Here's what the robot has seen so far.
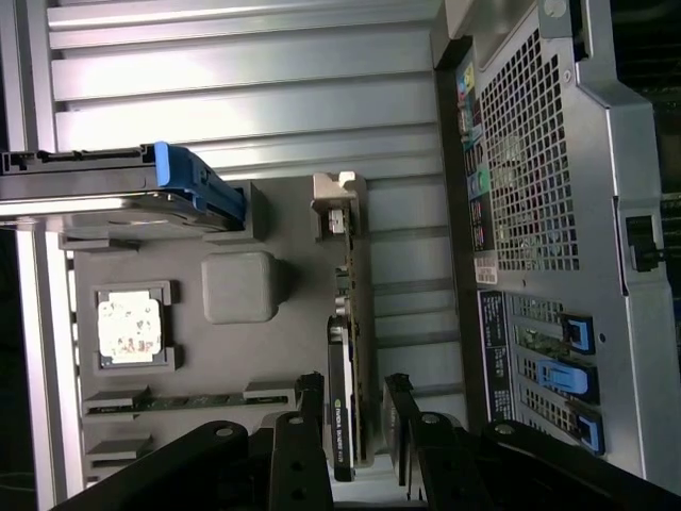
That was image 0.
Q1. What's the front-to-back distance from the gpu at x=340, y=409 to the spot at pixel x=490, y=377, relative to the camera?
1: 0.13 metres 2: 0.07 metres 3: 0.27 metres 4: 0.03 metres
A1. 2

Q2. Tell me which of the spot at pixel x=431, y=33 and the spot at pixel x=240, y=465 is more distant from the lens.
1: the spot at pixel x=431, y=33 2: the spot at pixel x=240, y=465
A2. 1

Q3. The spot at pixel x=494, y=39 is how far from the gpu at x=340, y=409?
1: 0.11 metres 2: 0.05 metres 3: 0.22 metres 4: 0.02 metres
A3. 3

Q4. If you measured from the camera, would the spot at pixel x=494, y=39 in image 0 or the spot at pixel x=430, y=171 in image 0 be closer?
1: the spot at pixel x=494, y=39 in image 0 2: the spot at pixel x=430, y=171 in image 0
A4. 1

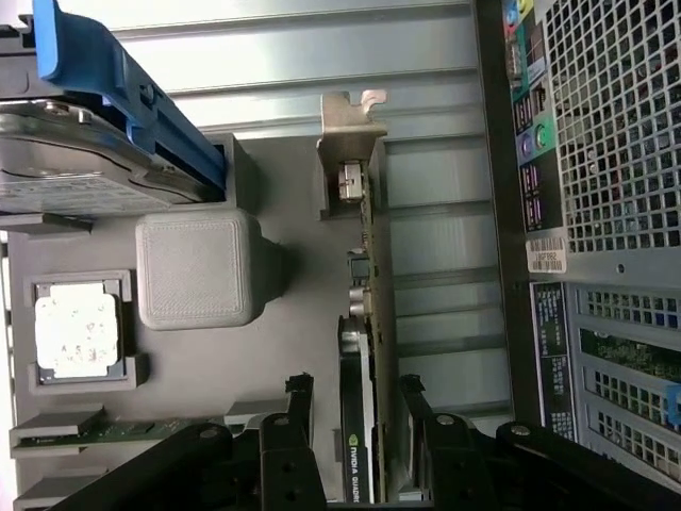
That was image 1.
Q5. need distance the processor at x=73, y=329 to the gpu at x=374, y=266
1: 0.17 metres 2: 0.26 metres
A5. 1

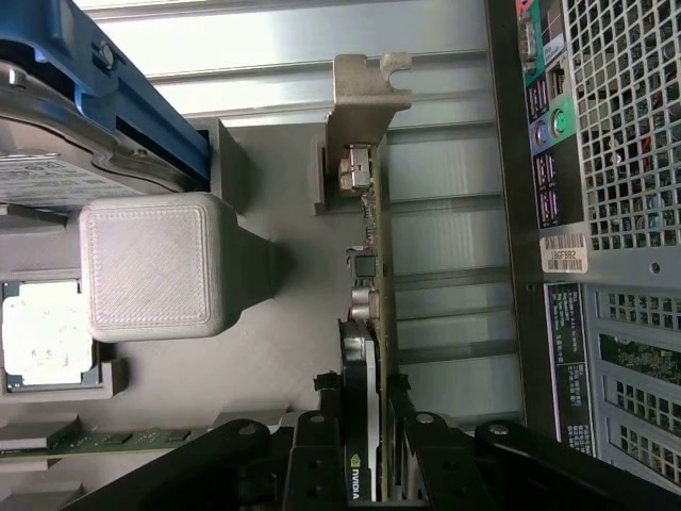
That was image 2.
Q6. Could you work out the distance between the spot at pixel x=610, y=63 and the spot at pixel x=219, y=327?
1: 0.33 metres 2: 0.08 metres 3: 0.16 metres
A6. 3

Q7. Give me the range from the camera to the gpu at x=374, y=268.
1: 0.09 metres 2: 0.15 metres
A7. 2

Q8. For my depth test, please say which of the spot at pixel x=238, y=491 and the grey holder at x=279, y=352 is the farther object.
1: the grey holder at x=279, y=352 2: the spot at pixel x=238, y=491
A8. 1

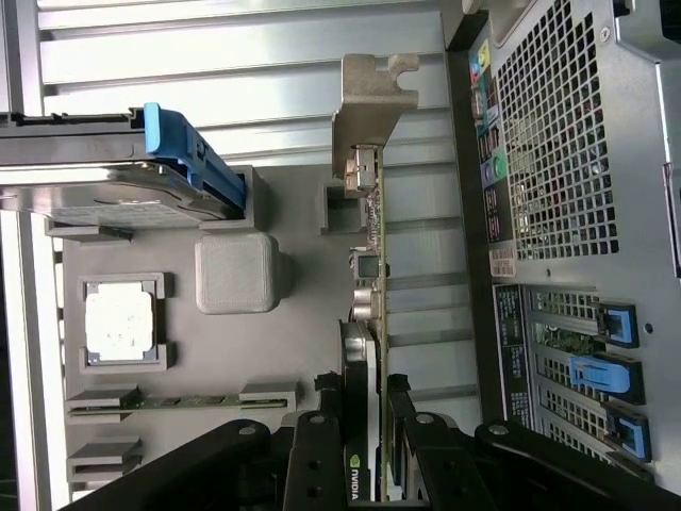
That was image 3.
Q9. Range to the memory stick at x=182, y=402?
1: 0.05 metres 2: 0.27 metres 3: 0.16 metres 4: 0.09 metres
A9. 2

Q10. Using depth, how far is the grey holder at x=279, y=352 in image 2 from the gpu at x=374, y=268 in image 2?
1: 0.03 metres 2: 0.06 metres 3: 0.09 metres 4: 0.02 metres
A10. 3

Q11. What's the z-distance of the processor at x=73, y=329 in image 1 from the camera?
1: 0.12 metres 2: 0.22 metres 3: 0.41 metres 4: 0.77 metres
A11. 2

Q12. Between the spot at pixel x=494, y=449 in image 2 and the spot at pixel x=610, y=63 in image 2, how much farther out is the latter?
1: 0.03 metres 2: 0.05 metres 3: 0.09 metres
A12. 2

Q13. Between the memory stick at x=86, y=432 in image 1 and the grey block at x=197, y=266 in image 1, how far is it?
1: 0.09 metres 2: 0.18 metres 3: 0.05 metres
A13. 2

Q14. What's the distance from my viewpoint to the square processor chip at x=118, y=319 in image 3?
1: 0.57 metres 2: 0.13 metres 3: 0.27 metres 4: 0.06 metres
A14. 3

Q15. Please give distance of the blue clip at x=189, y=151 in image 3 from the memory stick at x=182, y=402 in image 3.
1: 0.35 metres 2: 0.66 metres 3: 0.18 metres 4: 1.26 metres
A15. 3

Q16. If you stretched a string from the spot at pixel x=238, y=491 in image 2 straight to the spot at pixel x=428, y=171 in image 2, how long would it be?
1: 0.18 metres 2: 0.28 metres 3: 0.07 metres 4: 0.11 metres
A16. 1

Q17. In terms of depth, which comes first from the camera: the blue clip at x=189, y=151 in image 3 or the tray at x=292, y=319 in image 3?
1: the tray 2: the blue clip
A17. 2

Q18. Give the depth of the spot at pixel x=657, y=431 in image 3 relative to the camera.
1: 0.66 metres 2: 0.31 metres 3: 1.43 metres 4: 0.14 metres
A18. 4

